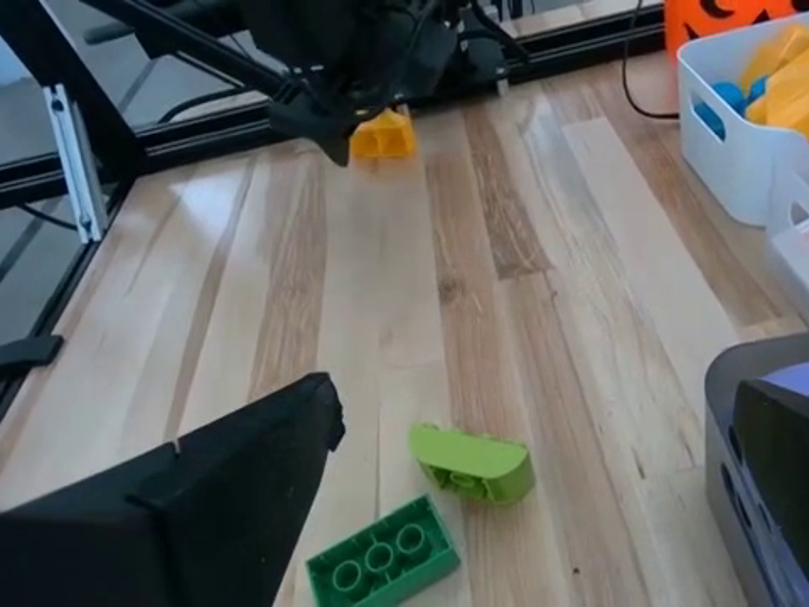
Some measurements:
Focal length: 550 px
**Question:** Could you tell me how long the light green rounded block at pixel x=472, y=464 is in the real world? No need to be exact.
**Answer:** Approx. 6 centimetres

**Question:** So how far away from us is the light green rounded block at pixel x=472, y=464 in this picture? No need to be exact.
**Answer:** Approx. 26 centimetres

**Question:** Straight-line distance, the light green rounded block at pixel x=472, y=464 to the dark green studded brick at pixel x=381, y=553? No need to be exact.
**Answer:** Approx. 6 centimetres

